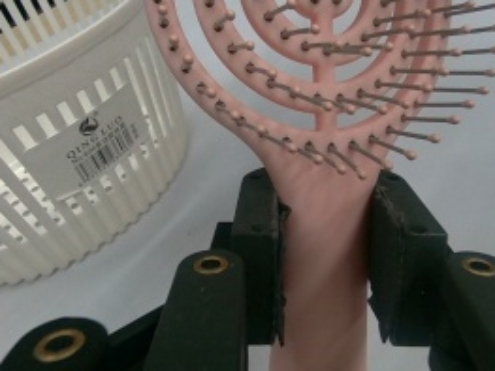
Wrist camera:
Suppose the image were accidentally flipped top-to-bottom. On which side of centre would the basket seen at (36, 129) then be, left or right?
Left
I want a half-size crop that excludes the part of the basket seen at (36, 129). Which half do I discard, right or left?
Left
